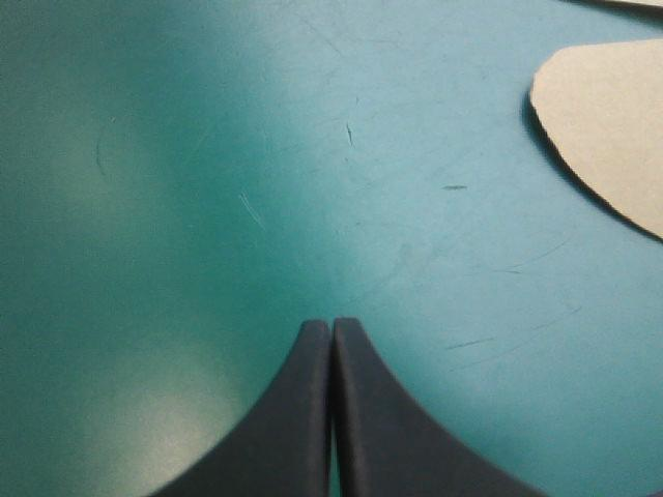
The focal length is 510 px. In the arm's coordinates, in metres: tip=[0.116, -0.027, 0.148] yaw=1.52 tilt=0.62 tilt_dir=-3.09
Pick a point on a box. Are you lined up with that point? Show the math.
Box: at (612, 123)
Going straight down, the gripper lands at: (346, 355)
Offset right in the picture ≈ 0.107 m
Offset up in the picture ≈ 0.086 m
Picture right, in the arm's axes = (cos(yaw), sin(yaw)) = (cos(1.52), sin(1.52)) = (0.051, 0.999)
Picture up, in the arm's axes = (-sin(yaw), cos(yaw)) = (-0.999, 0.051)
Move = offset right × picture right + offset up × picture up = 0.107 × (0.051, 0.999) + 0.086 × (-0.999, 0.051) = (-0.080, 0.111) m
New position = tip + move = (0.116, -0.027) + (-0.080, 0.111) = (0.036, 0.084) m
Distance to move = √((-0.080)² + 0.111²) = 0.137 m
Lined up (within 0.02 m)? 0.137 ≥ 0.02, so no
